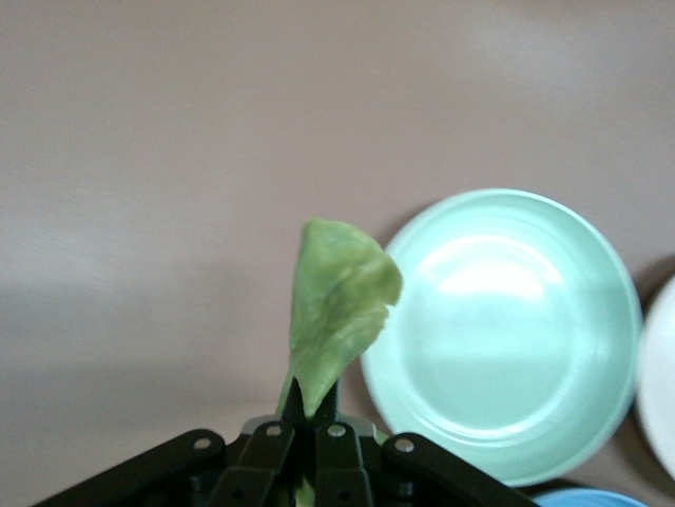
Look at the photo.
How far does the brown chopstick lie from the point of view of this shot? Brown chopstick not visible.
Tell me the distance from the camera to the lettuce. 5.6 inches.
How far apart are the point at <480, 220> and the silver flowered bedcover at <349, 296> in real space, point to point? Not in frame.
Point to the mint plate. <506, 338>
